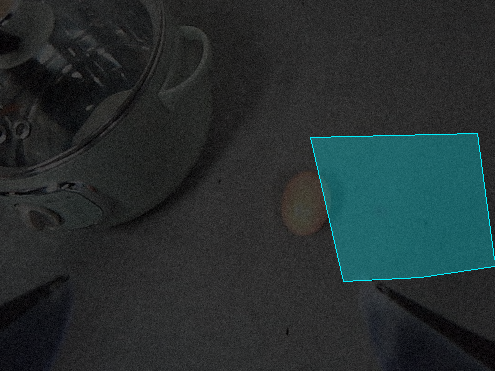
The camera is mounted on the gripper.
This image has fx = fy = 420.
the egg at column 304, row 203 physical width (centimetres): 4
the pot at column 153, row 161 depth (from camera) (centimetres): 37
